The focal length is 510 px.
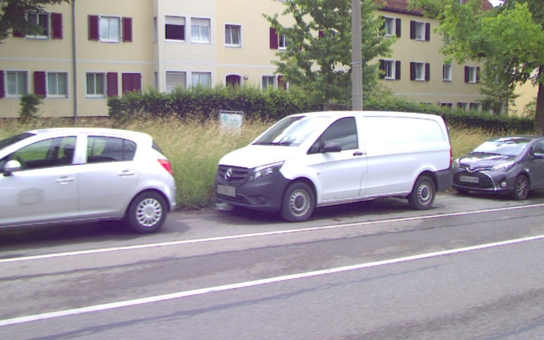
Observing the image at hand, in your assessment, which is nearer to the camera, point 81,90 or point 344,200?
point 344,200

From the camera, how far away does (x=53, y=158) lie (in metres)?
7.79

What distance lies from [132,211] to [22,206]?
153 cm

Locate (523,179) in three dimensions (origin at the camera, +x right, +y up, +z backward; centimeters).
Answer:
(608, -20, -1298)

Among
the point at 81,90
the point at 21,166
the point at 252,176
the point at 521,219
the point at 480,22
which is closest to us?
the point at 21,166

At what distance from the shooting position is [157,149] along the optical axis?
7.66 metres

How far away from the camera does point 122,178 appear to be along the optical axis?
7.04m

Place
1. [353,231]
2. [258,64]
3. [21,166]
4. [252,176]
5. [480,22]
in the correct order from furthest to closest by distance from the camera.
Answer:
[258,64], [480,22], [252,176], [353,231], [21,166]

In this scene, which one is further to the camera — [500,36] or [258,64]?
[258,64]

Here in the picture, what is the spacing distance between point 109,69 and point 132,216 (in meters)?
20.6

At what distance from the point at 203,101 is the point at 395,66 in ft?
65.8

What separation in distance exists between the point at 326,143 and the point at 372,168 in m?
1.36

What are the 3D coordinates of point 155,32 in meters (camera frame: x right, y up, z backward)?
(-6.15, 6.98, -26.10)

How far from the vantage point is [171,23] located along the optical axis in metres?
32.1

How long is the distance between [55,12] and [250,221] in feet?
69.2

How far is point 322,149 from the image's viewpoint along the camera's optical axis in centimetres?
902

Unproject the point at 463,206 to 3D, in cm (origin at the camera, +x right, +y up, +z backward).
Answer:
(376, -68, -1050)

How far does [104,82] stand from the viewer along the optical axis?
26.1 meters

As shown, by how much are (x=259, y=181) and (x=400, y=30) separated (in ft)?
104

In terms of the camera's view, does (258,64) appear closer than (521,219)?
No

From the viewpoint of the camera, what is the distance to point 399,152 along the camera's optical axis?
10.1 m

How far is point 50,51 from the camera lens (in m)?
24.4

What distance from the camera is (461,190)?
13.6 metres
